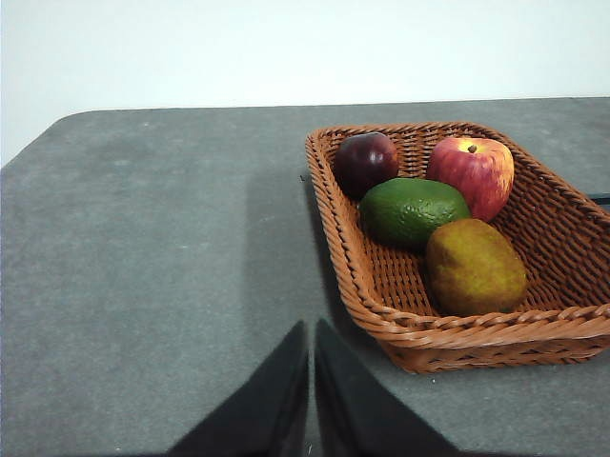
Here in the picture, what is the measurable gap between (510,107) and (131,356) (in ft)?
2.26

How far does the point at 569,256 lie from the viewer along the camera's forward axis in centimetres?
30.7

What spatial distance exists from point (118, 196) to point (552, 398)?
40.4 cm

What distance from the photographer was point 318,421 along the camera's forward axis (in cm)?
23.1

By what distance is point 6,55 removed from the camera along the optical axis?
2.004ft

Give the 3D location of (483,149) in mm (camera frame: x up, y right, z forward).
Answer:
(65, 140, 354)

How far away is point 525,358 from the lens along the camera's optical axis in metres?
0.25

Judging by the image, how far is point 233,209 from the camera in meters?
0.42

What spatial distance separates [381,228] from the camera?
331 millimetres

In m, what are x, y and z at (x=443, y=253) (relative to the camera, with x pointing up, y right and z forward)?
(-0.016, 0.084, 0.278)

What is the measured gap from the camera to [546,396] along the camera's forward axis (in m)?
0.25

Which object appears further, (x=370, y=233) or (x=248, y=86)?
(x=248, y=86)

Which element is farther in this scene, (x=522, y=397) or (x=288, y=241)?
(x=288, y=241)

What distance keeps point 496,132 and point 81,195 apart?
1.369ft

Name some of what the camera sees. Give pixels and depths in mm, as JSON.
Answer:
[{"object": "dark red fruit", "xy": [365, 161], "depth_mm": 381}, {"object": "wicker basket", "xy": [335, 217], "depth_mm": 293}, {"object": "red-yellow apple", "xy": [471, 171], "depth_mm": 341}, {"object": "green fruit", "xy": [412, 209], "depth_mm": 315}, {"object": "yellow-brown fruit", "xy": [474, 267], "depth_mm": 261}]

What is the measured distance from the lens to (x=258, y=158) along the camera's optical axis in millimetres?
525

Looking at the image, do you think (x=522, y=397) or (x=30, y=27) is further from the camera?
(x=30, y=27)

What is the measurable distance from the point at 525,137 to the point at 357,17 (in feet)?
0.99
